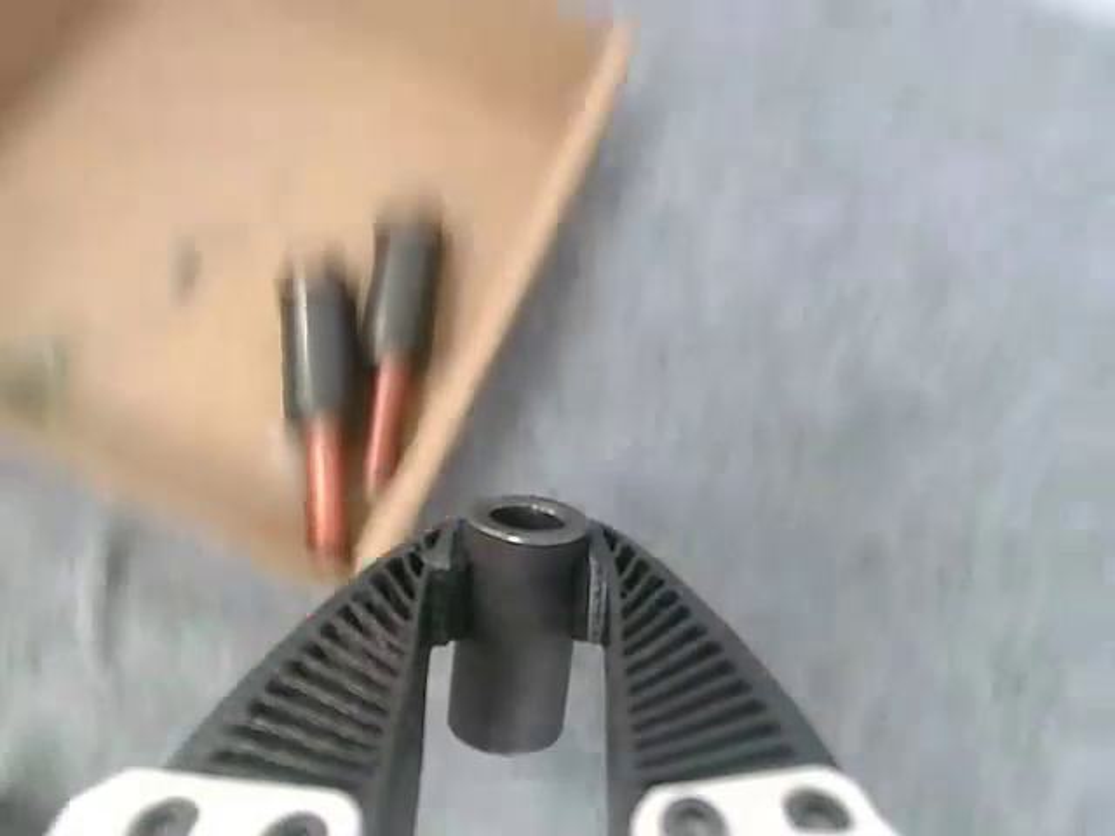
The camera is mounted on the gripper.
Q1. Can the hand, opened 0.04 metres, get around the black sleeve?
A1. yep

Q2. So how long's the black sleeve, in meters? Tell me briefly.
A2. 0.038 metres or so.

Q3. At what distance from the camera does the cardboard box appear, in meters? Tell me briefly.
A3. The cardboard box sits about 0.236 metres away.

